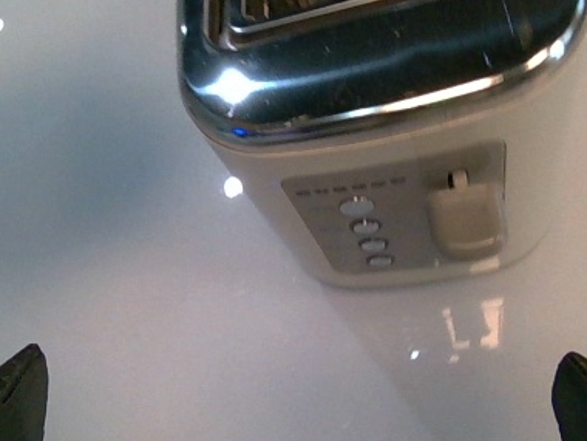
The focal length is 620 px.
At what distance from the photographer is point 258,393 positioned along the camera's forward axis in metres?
0.368

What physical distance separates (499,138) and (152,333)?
27.0cm

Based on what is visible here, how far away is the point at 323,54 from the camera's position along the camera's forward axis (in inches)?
8.85

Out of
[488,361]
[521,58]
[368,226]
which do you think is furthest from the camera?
[488,361]

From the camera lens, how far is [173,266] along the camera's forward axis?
0.428 m

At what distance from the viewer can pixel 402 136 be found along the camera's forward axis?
218mm

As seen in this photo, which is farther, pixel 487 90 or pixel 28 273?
pixel 28 273

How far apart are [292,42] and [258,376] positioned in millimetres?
216

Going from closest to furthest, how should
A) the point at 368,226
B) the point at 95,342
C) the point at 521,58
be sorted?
the point at 521,58 → the point at 368,226 → the point at 95,342

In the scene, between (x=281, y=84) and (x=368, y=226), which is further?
(x=368, y=226)

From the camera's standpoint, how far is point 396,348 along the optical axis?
35.7 centimetres

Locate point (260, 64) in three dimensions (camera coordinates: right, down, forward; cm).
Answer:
(-1.3, -5.8, 23.1)

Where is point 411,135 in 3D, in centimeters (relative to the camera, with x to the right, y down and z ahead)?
(4.1, -2.9, 21.8)

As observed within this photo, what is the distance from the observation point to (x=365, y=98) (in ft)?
0.703

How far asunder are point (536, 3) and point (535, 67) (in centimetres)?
2.3

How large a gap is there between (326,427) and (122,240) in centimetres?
20.6

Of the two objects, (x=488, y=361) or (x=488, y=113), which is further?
(x=488, y=361)

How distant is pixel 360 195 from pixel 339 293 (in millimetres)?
139

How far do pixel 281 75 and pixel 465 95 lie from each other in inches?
2.55

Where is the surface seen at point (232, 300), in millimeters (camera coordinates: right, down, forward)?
(-40, 53, 402)

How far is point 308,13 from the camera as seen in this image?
23.6 centimetres

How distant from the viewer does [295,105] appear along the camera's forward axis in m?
0.221

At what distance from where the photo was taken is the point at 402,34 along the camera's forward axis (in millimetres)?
219
